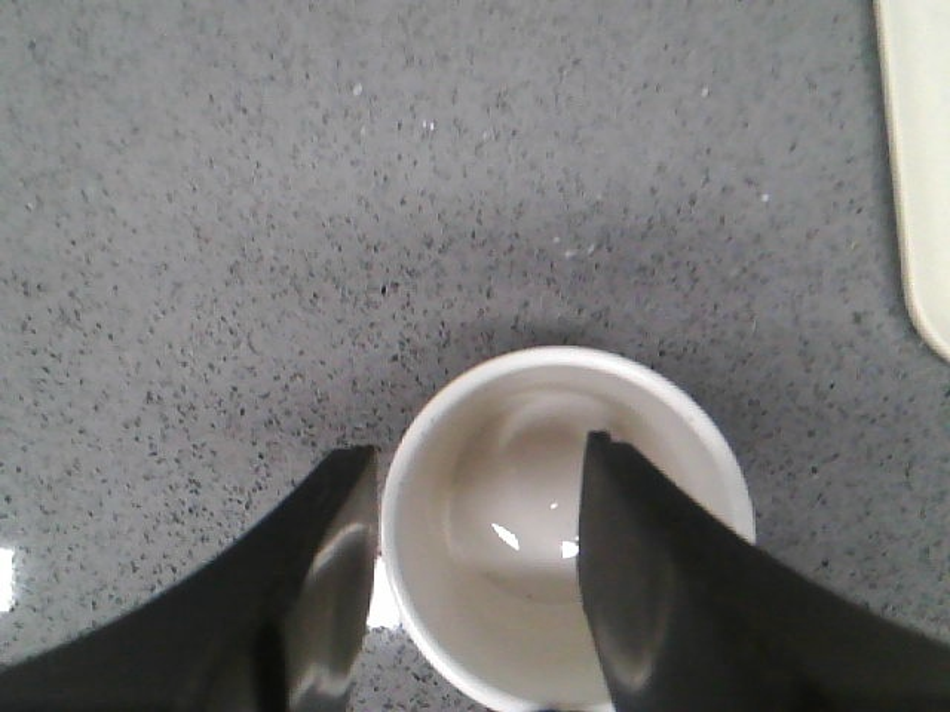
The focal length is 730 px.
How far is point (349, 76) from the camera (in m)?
0.310
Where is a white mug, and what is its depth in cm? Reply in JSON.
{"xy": [483, 482], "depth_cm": 27.3}
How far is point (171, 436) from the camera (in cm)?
28.6
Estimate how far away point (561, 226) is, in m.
0.292
